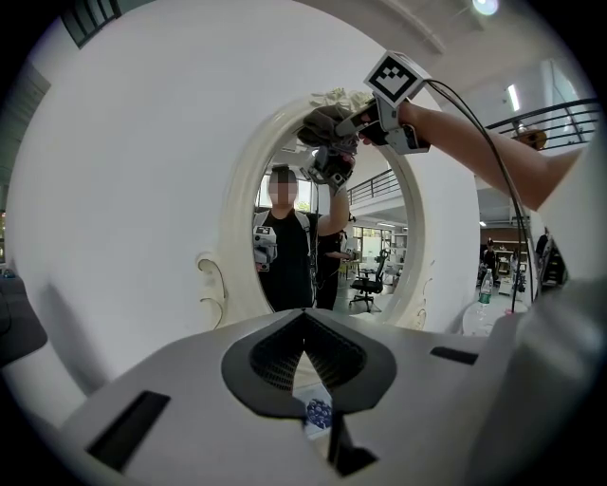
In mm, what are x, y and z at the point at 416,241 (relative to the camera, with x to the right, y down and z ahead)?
(343, 2, 363)

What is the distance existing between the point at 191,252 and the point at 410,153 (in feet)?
1.29

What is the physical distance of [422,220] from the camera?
349 millimetres

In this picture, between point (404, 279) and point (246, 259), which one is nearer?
point (246, 259)

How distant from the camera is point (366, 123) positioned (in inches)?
7.84

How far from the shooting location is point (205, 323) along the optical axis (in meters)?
0.19

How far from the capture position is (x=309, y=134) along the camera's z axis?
262 mm

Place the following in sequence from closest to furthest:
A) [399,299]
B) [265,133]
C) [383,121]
[383,121] → [265,133] → [399,299]

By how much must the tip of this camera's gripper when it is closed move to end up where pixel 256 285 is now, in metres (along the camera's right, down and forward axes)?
(-0.079, 0.015, 0.100)

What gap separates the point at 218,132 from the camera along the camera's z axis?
0.19 m

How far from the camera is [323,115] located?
0.23 metres

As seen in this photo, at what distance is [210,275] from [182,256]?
5.3 centimetres

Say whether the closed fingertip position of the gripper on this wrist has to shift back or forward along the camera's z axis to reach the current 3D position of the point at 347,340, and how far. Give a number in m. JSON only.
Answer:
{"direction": "back", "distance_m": 0.048}

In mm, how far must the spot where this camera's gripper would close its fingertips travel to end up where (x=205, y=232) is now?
185

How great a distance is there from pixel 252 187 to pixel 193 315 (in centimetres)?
23.0

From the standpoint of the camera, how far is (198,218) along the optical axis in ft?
0.61

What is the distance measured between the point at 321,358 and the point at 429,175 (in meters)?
0.59

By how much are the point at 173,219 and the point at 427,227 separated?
23.54 inches

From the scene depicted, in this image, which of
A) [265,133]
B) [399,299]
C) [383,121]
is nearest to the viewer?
[383,121]

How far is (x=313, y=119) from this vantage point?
23.7 centimetres

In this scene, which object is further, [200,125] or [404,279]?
[404,279]

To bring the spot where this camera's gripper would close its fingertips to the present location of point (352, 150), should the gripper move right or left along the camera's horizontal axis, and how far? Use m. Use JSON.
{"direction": "right", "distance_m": 0.106}

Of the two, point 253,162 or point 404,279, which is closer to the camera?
point 253,162

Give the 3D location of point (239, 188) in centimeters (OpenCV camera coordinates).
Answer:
(-9.5, -7.9, 19.8)

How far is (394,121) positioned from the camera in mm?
159

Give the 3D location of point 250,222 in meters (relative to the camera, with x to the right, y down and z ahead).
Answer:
(-0.078, -0.028, 0.207)

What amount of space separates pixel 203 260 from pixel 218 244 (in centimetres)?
3.4
